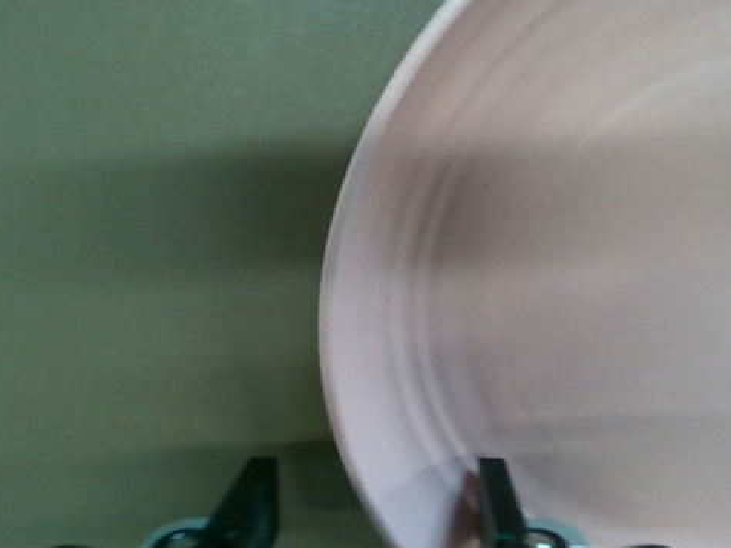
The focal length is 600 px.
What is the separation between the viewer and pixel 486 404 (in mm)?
148

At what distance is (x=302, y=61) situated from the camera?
131 millimetres

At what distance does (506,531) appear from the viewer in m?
0.12

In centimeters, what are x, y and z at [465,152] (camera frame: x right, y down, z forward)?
(2.2, -2.7, 13.0)

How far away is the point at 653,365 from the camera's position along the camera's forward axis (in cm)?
14.5

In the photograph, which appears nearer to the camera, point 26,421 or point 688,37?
point 688,37

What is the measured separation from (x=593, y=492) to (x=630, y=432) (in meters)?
0.02

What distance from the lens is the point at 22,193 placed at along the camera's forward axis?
14.4 centimetres

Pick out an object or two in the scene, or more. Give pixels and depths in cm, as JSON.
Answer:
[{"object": "pink plate", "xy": [652, 273], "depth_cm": 13.7}]

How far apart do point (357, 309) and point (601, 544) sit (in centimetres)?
9.7

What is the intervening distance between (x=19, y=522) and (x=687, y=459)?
0.18m

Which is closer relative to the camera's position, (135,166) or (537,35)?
(537,35)

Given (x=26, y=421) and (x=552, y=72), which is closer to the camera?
(x=552, y=72)

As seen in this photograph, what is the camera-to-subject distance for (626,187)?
13.2 cm

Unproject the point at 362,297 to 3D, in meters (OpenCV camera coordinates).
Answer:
(0.000, 0.005, 0.128)

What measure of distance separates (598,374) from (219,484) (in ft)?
0.34

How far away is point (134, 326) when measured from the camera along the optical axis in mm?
152

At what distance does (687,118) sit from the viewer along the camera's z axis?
126mm
